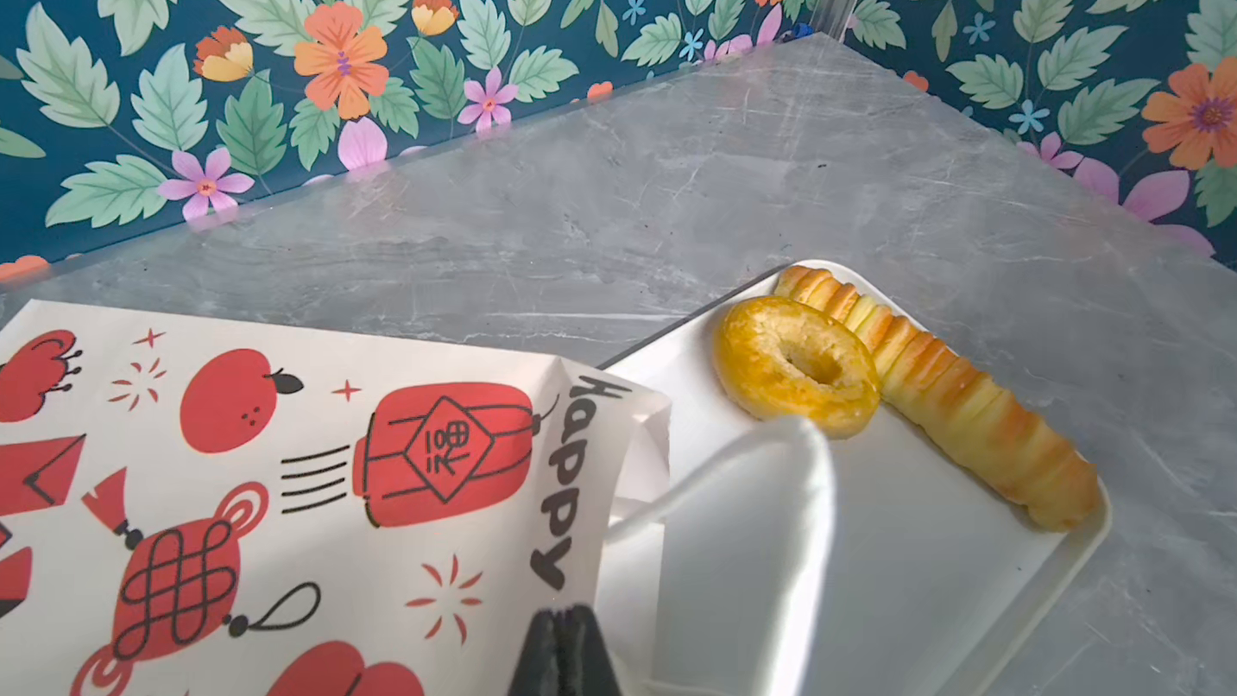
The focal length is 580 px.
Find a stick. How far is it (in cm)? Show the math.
Location: (955, 397)
Edges: (914, 423), (966, 359)
Span in the image = √((966 - 914)² + (423 - 359)²) = 82 px
Real span ≈ 4.7 cm
Depth = focal length · real span / span in the image = 580 · 4.7 / 82 = 33.2 cm
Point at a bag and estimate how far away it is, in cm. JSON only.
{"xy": [273, 504], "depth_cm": 16.9}
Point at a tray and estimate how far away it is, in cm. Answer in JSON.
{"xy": [937, 594], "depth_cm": 29.4}
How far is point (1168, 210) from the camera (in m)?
0.541
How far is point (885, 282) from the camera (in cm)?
43.6
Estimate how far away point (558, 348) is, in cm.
38.0
